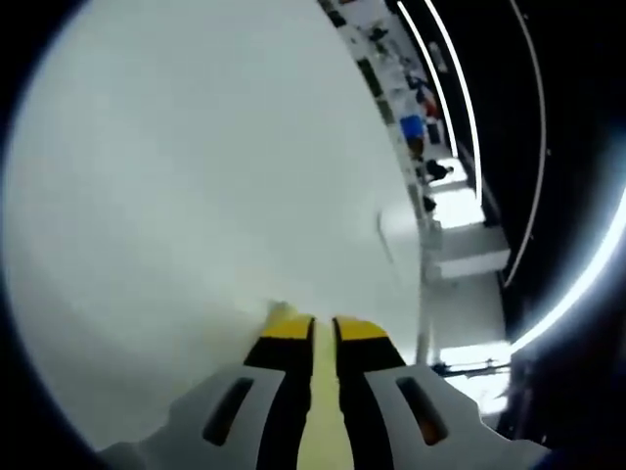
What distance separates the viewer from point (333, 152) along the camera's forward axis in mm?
274

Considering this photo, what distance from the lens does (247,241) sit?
5.26 inches

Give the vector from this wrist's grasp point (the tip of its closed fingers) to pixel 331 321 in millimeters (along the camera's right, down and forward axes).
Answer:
(13, 49, 83)

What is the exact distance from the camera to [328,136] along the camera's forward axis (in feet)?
0.881

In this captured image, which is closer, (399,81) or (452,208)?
(399,81)

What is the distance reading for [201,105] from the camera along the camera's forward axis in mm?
106

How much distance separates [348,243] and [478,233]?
4795 millimetres

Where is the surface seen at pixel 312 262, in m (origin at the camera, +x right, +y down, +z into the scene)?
(-0.009, 0.032, 0.195)

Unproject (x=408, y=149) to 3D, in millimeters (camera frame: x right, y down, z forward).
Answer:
(989, -905, 2113)

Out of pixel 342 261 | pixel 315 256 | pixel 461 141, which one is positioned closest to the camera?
pixel 315 256

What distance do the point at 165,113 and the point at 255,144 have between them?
78 millimetres

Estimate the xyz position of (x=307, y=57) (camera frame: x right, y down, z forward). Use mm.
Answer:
(-24, -283, 258)

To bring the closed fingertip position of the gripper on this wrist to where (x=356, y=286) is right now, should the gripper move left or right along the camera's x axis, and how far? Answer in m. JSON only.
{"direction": "right", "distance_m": 0.050}

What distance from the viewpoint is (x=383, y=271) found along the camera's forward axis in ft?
1.324

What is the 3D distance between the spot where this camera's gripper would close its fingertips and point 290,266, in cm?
5.3

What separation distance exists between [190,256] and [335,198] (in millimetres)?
194

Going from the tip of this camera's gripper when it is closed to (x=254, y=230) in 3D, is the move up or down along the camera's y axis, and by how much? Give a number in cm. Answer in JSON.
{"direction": "up", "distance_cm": 4.9}

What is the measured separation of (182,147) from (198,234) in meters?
0.053

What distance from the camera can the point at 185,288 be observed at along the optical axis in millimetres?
90

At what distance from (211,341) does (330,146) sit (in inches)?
10.16

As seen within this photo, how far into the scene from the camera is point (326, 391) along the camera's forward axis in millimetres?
164

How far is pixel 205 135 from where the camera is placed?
0.110m

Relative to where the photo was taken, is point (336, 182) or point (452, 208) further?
point (452, 208)

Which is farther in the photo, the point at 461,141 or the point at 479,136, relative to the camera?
the point at 461,141

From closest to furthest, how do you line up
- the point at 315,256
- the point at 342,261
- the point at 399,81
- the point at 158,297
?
1. the point at 158,297
2. the point at 315,256
3. the point at 342,261
4. the point at 399,81

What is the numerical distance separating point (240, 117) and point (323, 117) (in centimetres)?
16.1

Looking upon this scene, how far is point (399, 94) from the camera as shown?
175.1 centimetres
